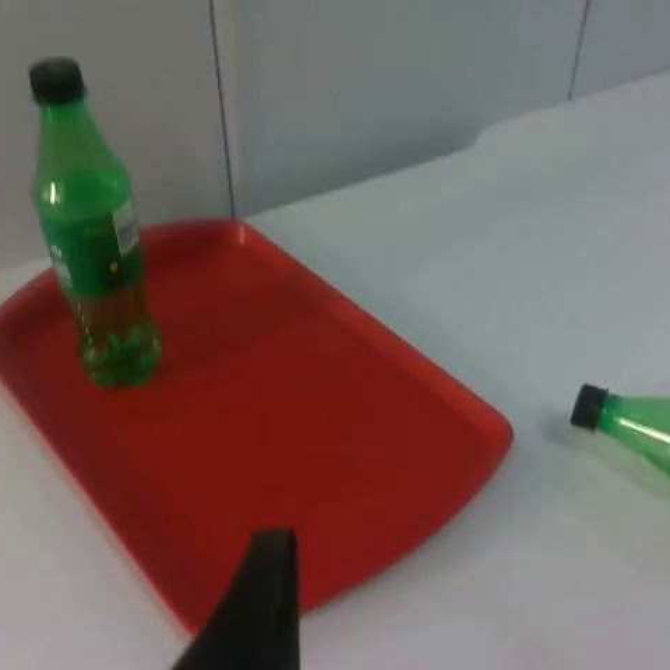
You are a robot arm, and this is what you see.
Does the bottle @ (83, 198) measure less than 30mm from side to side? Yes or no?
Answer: no
